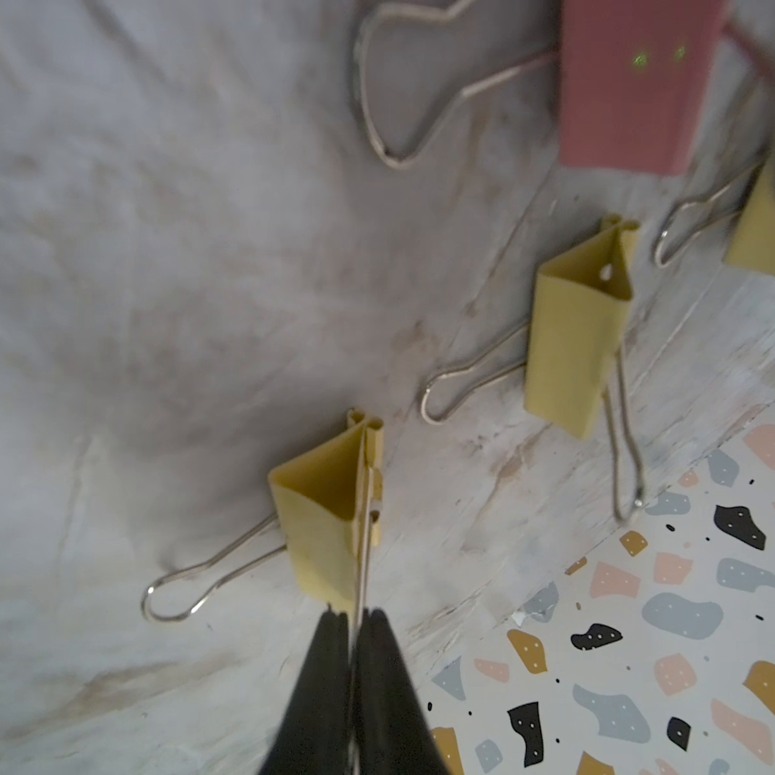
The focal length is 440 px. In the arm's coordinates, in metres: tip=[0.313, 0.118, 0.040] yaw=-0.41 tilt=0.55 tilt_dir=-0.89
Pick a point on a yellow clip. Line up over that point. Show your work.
Yellow clip: pixel (319, 523)
Going straight down, the gripper lands at: (338, 592)
Gap right in the picture ≈ -0.001 m
Gap up in the picture ≈ 0.017 m
Picture right, in the arm's axes = (cos(yaw), sin(yaw)) = (cos(-0.41), sin(-0.41)) = (0.917, -0.399)
Picture up, in the arm's axes = (-sin(yaw), cos(yaw)) = (0.399, 0.917)
Move = gap right · picture right + gap up · picture up = -0.001 · (0.917, -0.399) + 0.017 · (0.399, 0.917) = (0.006, 0.016) m
Target = tip + move = (0.313, 0.118) + (0.006, 0.016) = (0.319, 0.134) m
Length of the move = √(0.006² + 0.016²) = 0.017 m
Lined up already (within 0.02 m)? 0.017 < 0.02, so yes
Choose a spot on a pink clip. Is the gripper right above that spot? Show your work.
Pink clip: pixel (628, 86)
Going straight down, the gripper lands at: (338, 592)
Gap right in the picture ≈ 0.053 m
Gap up in the picture ≈ 0.089 m
Picture right, in the arm's axes = (cos(yaw), sin(yaw)) = (cos(-0.41), sin(-0.41)) = (0.917, -0.399)
Picture up, in the arm's axes = (-sin(yaw), cos(yaw)) = (0.399, 0.917)
Move = gap right · picture right + gap up · picture up = 0.053 · (0.917, -0.399) + 0.089 · (0.399, 0.917) = (0.084, 0.060) m
Target = tip + move = (0.313, 0.118) + (0.084, 0.060) = (0.397, 0.178) m
Length of the move = √(0.084² + 0.060²) = 0.103 m
Lined up (within 0.02 m)? 0.103 ≥ 0.02, so no
